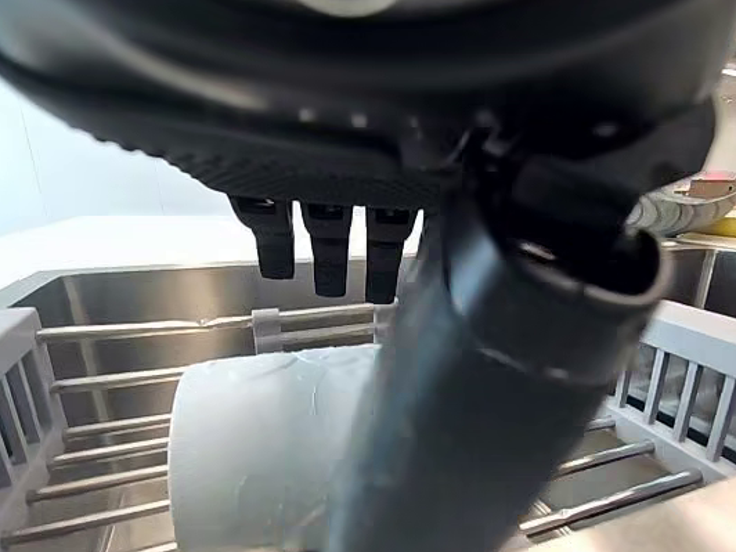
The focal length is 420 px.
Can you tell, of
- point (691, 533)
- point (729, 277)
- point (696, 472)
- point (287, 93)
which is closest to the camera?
point (287, 93)

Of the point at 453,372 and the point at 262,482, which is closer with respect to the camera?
the point at 453,372

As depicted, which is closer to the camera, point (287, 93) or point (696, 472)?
point (287, 93)

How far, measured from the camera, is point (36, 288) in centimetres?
30.9

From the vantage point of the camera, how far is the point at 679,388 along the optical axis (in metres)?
0.21

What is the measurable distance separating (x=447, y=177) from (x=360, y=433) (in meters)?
0.05

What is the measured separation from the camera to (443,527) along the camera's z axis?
0.235ft

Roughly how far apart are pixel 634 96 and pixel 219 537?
0.16m

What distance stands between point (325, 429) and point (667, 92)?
131mm

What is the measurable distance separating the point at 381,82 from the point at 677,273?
61.2 cm

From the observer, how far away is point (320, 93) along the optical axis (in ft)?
0.17

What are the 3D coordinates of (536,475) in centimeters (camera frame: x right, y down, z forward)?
(2.7, 3.2, 6.4)

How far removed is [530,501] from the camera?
0.07m

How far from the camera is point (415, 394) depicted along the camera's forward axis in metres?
0.06

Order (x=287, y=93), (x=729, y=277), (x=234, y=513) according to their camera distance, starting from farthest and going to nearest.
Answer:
(x=729, y=277), (x=234, y=513), (x=287, y=93)

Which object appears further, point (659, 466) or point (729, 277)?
point (729, 277)

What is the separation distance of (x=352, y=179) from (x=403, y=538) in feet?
0.22

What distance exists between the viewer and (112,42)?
47 millimetres

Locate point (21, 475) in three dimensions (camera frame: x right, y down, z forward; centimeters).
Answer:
(-15.8, 9.1, 19.6)

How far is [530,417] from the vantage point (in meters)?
0.06

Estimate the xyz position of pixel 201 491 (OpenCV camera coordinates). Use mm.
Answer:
(-53, 69, 134)

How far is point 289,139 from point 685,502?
131mm

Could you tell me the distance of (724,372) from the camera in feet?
0.63
